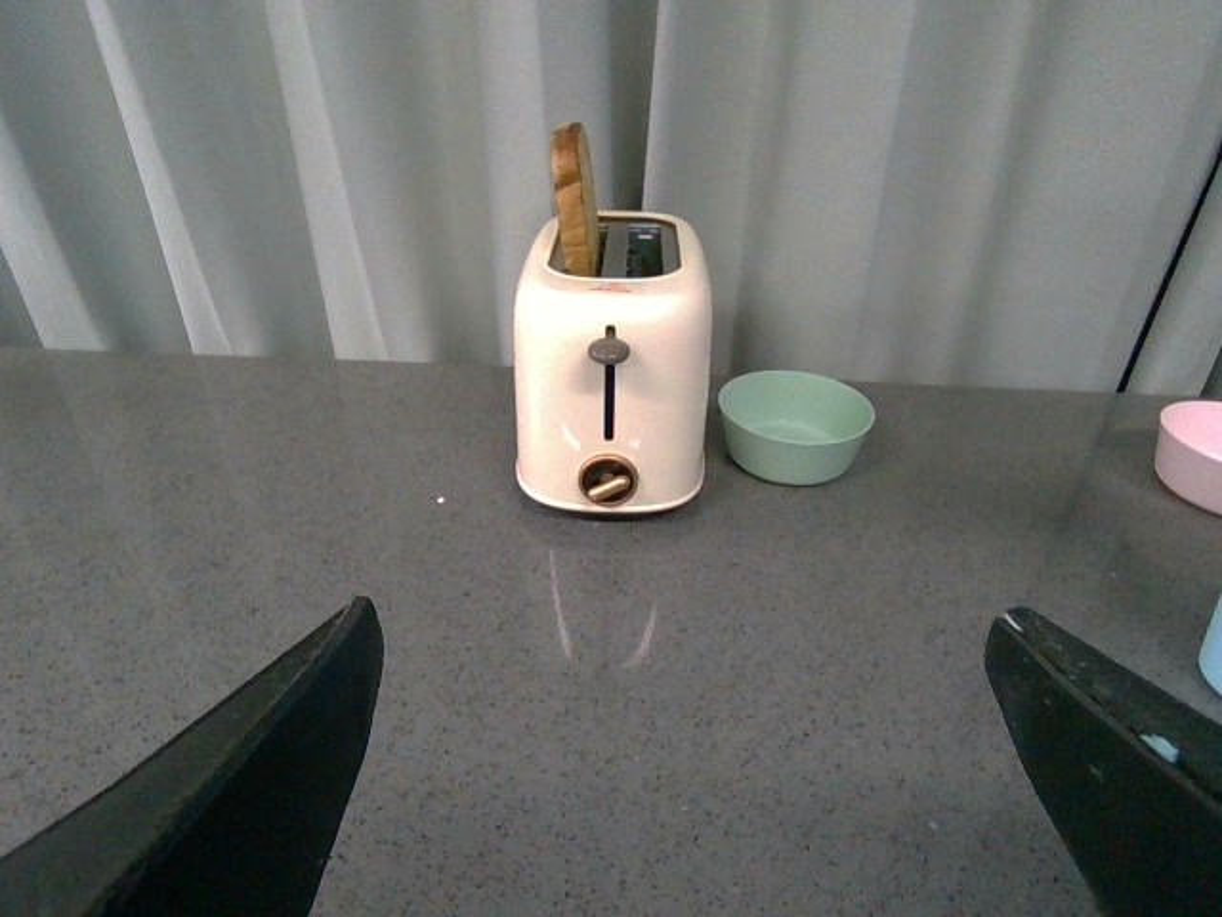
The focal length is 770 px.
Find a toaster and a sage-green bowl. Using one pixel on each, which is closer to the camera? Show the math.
Toaster: at (608, 344), depth ≈ 43.9 cm
Sage-green bowl: at (795, 425), depth ≈ 65.0 cm
Compare the depths: 43.9 < 65.0
Closer to the camera: toaster
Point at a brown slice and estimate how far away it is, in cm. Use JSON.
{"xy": [569, 151], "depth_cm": 48.2}
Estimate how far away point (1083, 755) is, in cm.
8.2
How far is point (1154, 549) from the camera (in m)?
0.520
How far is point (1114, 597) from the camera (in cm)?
47.6
